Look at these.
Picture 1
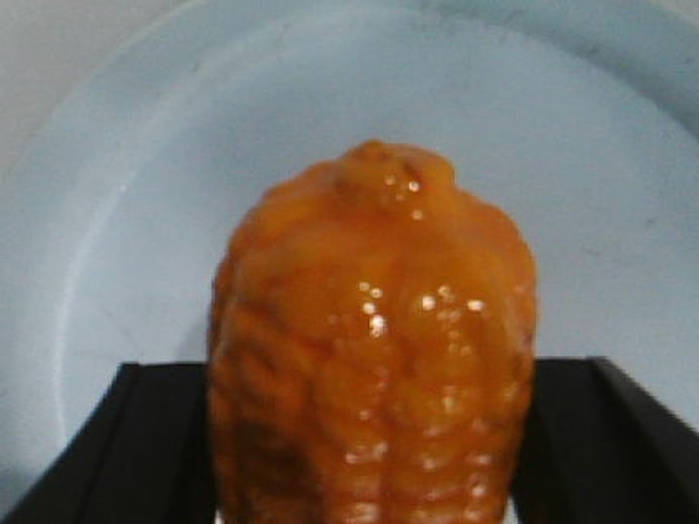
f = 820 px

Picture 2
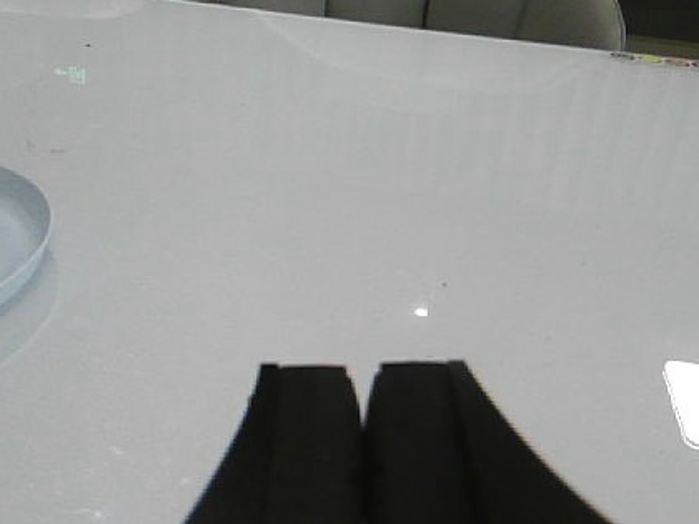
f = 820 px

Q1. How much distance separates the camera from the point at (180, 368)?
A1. 0.380m

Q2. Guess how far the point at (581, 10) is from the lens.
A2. 0.916m

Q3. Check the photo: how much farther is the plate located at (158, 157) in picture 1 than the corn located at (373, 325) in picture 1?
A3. 0.077m

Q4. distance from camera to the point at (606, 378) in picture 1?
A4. 0.107m

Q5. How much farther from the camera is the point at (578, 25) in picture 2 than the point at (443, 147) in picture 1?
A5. 0.750m

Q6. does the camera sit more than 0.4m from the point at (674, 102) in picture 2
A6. Yes

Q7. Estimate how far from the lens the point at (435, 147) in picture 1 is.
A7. 0.167m

